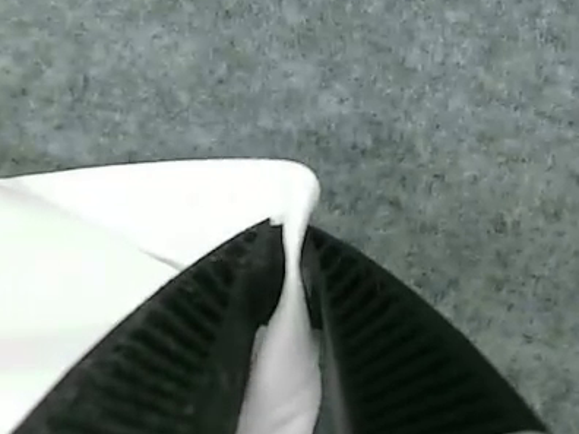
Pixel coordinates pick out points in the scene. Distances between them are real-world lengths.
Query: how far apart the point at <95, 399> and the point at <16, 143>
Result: 8.0 cm
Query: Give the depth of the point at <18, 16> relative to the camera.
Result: 14.8 cm
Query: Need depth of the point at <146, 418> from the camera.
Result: 8.9 cm
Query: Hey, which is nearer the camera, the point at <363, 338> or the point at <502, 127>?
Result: The point at <363, 338>
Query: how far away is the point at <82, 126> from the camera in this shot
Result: 15.1 cm
